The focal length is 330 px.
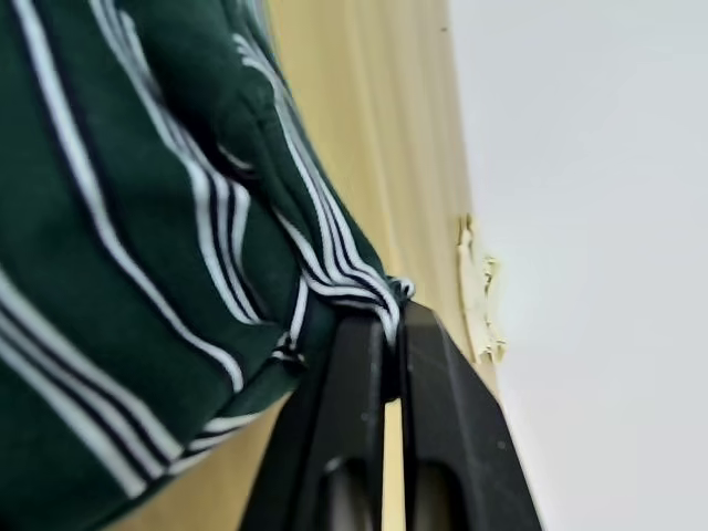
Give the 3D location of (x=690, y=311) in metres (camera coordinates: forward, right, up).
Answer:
(0.516, 0.513, -0.048)

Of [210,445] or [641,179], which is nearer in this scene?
[210,445]

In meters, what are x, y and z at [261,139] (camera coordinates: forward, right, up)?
(0.082, -0.024, 0.034)

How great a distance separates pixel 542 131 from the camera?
521mm

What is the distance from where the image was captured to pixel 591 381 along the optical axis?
59.2 cm

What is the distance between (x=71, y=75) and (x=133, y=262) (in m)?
0.043

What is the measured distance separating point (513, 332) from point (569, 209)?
22.8cm

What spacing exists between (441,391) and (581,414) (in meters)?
0.699

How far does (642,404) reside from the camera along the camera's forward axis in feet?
1.870

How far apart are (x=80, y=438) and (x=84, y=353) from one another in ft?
0.056

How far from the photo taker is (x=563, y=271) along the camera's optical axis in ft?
1.846

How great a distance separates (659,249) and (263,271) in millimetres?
651

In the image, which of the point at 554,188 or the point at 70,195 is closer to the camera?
the point at 70,195

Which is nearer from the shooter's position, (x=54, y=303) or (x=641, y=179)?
(x=54, y=303)

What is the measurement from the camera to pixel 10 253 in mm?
65

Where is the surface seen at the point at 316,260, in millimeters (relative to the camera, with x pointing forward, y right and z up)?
(85, -11, 5)

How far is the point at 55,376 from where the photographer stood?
0.221 feet

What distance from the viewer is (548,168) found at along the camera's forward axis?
21.01 inches

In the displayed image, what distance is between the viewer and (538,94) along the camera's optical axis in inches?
20.04

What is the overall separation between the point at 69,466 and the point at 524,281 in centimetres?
62.5

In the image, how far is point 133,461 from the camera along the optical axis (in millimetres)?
73
